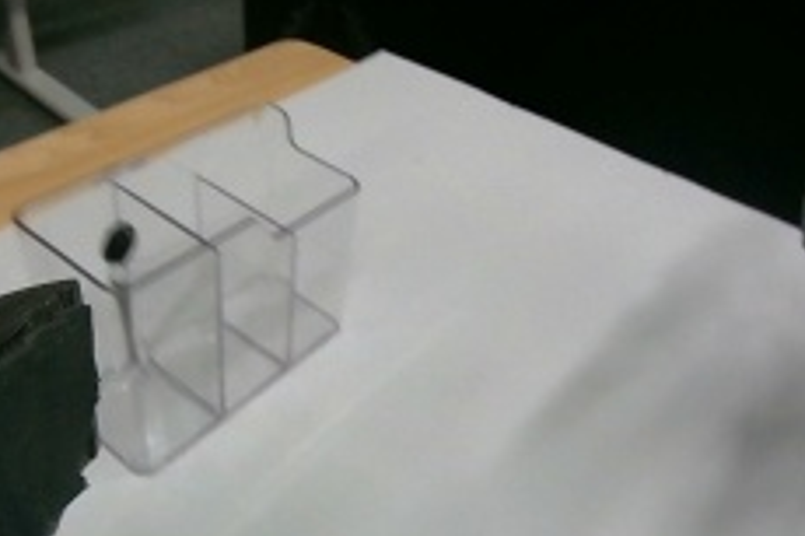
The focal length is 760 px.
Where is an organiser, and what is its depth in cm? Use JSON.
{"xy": [225, 268], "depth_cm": 27.7}
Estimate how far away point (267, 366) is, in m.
0.341
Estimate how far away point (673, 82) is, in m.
0.974
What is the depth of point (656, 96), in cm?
100.2
